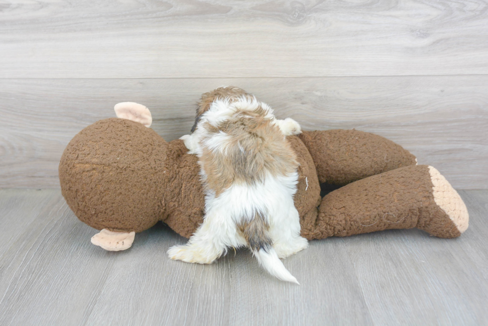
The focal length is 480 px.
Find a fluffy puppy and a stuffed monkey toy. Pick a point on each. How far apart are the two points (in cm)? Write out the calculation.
Fluffy puppy: at (244, 182), depth ≈ 61.7 cm
Stuffed monkey toy: at (172, 185), depth ≈ 66.6 cm
Gap in the image plane ≈ 10.1 cm
Depth gap = 66.6 - 61.7 = 4.9 cm
Straight-line distance = √(gap in the image plane² + depth gap²) = √(10.1² + 4.9²) = 11.2 cm
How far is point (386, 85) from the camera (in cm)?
76.0
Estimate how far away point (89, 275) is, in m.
0.65
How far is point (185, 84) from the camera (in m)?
0.76
